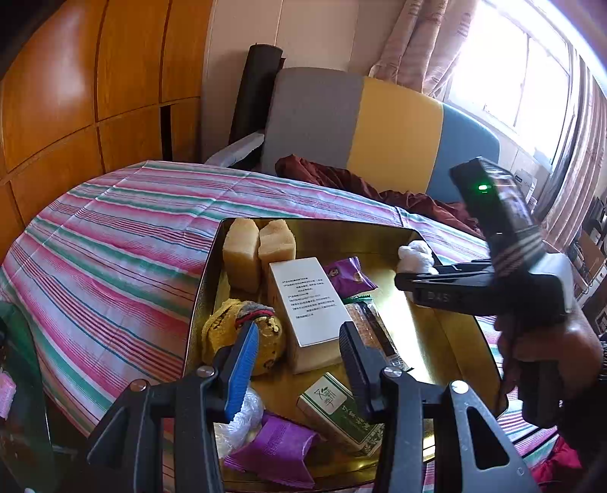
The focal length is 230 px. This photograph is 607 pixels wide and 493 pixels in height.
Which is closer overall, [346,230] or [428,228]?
[346,230]

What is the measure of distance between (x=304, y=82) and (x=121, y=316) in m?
1.034

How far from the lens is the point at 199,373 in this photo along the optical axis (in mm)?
72

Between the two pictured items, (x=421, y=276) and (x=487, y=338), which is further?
(x=487, y=338)

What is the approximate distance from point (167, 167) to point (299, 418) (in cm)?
62.4

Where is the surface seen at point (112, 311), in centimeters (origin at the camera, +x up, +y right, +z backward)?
(-5.5, -21.8, -20.5)

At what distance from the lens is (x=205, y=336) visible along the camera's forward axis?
17.6 centimetres

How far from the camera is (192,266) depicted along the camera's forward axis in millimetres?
278

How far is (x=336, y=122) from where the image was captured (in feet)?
2.708

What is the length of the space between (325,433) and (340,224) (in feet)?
0.791

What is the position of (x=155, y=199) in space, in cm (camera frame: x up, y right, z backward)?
(13.1, -28.6, -39.2)

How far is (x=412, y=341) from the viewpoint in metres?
0.231

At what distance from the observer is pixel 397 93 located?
0.722 m

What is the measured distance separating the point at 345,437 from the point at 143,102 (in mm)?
1153

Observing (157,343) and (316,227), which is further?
(316,227)

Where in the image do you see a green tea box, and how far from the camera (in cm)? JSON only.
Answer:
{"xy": [338, 411], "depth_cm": 13.9}

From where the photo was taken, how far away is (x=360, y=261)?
321 millimetres

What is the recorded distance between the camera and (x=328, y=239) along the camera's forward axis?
31.3 centimetres
